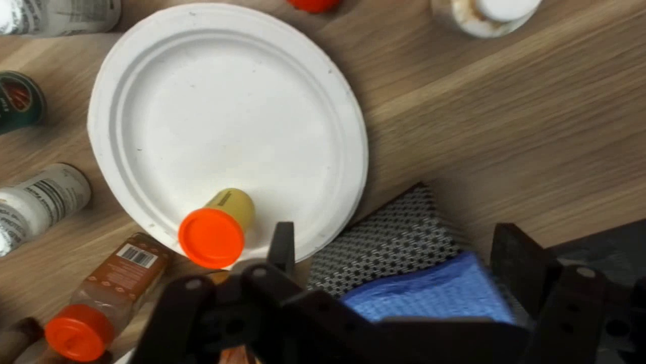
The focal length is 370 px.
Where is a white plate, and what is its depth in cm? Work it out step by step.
Position in the image: (225, 110)
Edge pixels: (88, 118), (367, 144)
Span in the image = √((367 − 88)² + (144 − 118)²) = 280 px
Actual span ≈ 21.4 cm
Distance from the camera = focal length × actual span ÷ span in the image = 370 × 21.4 ÷ 280 = 28.3 cm
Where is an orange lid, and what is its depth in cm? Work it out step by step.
Position in the image: (212, 234)
Edge pixels: (188, 215), (234, 261)
Span in the image = √((234 − 188)² + (261 − 215)²) = 65 px
Actual span ≈ 4.9 cm
Distance from the camera = focal length × actual span ÷ span in the image = 370 × 4.9 ÷ 65 = 27.9 cm
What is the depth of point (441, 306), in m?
0.244
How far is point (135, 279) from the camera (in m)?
0.311
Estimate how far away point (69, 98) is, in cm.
30.4
